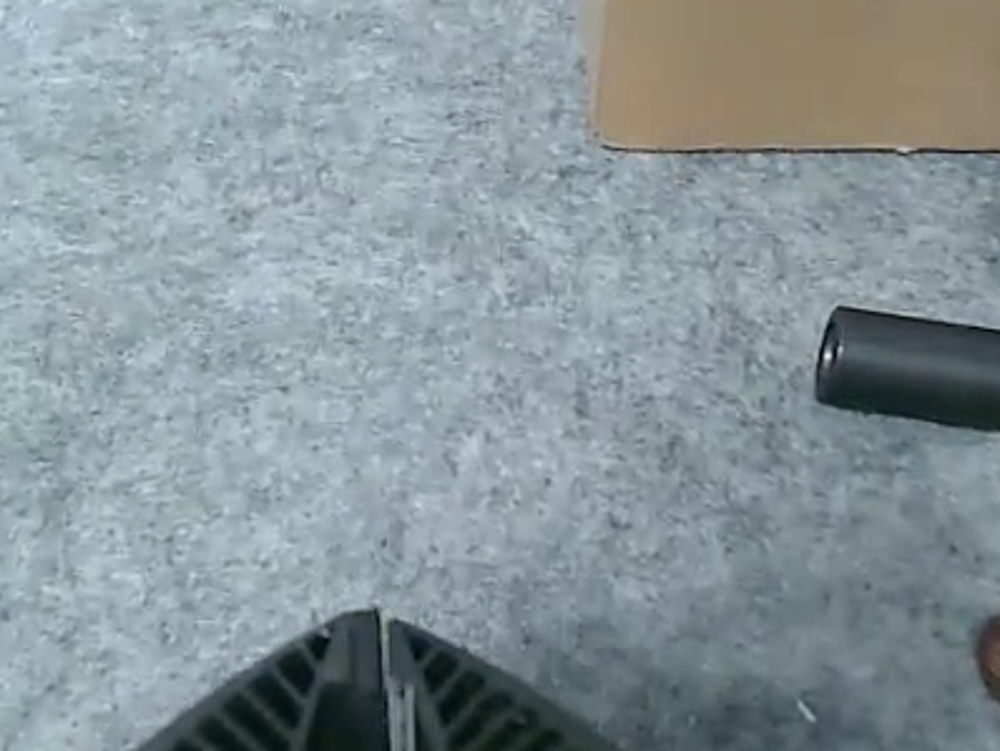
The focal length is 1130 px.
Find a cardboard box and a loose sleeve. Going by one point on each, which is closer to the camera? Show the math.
Cardboard box: at (832, 21), depth ≈ 22.5 cm
Loose sleeve: at (925, 367), depth ≈ 20.3 cm
Comparison: 20.3 < 22.5
Answer: loose sleeve
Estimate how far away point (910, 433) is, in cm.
21.2
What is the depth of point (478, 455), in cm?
21.3
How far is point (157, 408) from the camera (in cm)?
22.0
